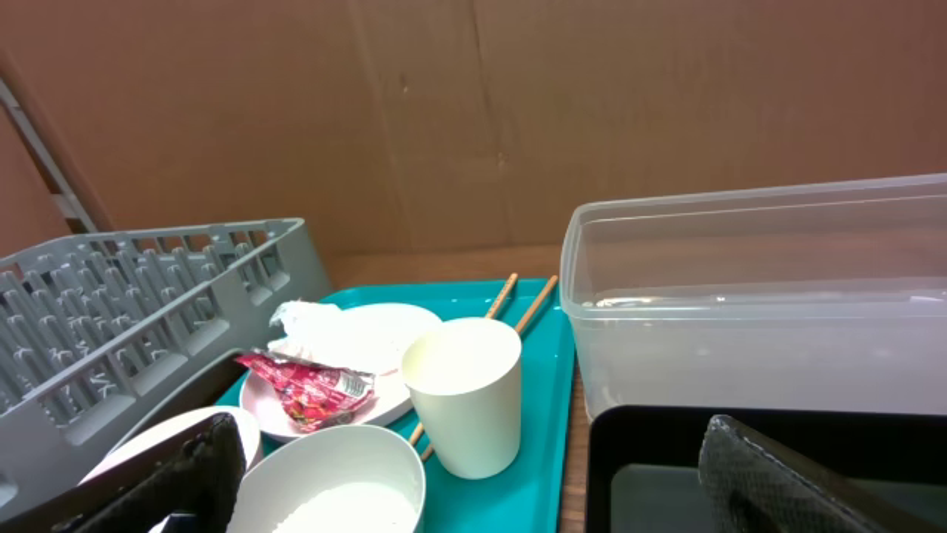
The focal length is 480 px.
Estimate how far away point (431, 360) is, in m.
0.324
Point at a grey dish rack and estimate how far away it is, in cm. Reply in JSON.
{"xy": [129, 304], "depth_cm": 62.4}
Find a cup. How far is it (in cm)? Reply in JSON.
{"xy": [462, 372], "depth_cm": 33.8}
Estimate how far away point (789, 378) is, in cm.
28.1
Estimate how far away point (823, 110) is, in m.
0.486
